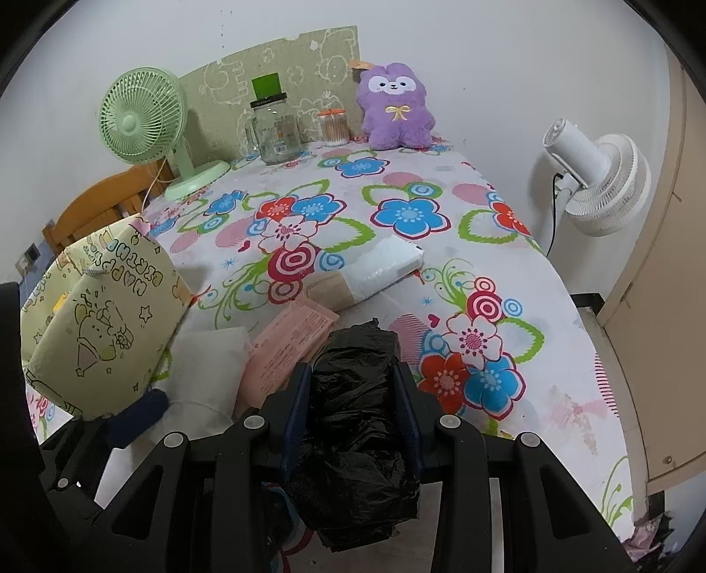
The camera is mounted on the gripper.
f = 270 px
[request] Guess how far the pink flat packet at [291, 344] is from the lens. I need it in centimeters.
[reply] Roughly 16.7 cm from the viewpoint.
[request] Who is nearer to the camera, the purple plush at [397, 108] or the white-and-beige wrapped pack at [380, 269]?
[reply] Going with the white-and-beige wrapped pack.
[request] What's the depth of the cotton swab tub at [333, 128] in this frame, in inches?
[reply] 18.6 in.
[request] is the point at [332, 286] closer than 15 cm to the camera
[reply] no
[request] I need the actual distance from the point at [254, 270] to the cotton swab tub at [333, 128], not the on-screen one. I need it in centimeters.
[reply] Somewhere around 40.3 cm.
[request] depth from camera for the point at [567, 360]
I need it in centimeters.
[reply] It's about 13.6 cm away.
